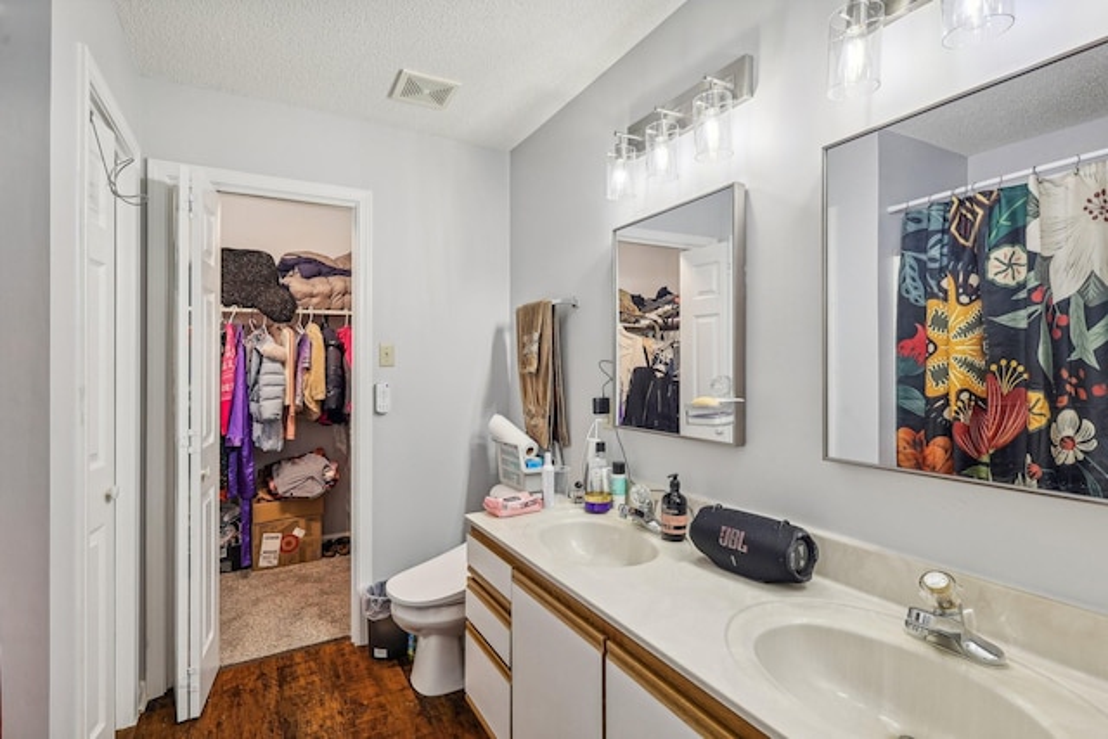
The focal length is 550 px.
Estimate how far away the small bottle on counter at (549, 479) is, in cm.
202.1
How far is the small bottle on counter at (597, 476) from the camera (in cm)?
194.0
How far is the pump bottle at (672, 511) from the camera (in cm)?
160.1
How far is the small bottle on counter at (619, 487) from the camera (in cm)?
192.8
